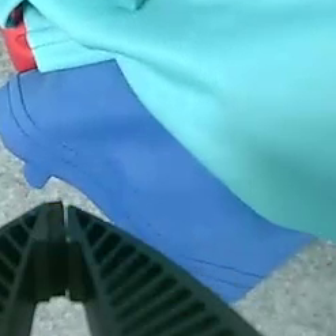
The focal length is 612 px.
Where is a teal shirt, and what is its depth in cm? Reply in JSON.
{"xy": [321, 18], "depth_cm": 18.6}
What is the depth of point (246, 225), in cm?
22.7
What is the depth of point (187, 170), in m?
0.22
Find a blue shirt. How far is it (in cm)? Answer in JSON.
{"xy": [117, 155], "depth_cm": 23.6}
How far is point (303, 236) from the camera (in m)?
0.23
